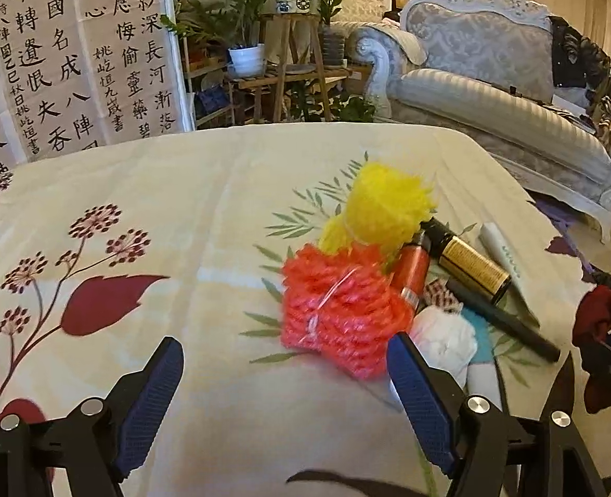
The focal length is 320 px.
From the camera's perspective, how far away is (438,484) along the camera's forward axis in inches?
4.30

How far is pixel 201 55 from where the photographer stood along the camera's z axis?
123.6cm

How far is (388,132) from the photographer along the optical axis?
38.8 cm

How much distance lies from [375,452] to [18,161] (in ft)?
3.357

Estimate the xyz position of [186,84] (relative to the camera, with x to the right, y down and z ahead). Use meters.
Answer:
(-0.501, -0.717, 1.179)

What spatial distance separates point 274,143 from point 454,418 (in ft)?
1.120

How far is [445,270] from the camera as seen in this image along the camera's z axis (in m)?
0.210

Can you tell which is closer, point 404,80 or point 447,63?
point 404,80

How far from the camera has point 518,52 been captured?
4.657 feet

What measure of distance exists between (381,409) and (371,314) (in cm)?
5.5

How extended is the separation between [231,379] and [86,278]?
142mm

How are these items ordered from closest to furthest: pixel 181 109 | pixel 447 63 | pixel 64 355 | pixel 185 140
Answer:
pixel 64 355 → pixel 185 140 → pixel 181 109 → pixel 447 63

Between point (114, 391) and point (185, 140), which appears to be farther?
point (185, 140)

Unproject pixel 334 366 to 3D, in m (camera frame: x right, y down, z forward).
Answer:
(0.016, 0.062, 0.159)

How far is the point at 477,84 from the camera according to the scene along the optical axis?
1.313m

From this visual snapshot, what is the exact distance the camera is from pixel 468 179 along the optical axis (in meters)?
0.306

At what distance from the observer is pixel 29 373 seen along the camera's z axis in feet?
0.440

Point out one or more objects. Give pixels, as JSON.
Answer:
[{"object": "coral-orange net", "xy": [340, 310]}]
